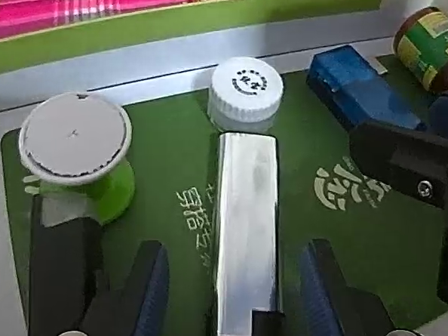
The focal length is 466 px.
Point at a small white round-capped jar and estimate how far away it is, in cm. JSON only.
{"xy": [245, 92], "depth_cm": 16.7}
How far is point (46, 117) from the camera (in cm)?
13.3
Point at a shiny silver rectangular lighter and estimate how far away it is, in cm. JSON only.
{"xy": [249, 224], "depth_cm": 14.4}
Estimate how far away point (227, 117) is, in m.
0.168
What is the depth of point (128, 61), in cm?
17.8
